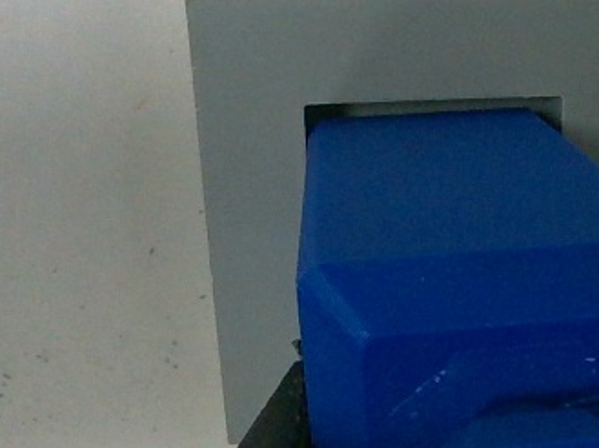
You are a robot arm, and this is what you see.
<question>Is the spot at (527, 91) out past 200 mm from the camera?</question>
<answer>no</answer>
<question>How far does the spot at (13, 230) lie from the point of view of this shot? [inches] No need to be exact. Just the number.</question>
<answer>9</answer>
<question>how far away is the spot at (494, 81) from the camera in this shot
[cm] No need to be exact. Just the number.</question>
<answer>14</answer>
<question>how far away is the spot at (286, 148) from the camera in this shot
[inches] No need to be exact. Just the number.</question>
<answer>6</answer>
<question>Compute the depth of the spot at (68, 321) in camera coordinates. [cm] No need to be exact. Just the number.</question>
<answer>24</answer>
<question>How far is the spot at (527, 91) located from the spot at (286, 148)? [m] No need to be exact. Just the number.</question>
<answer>0.05</answer>
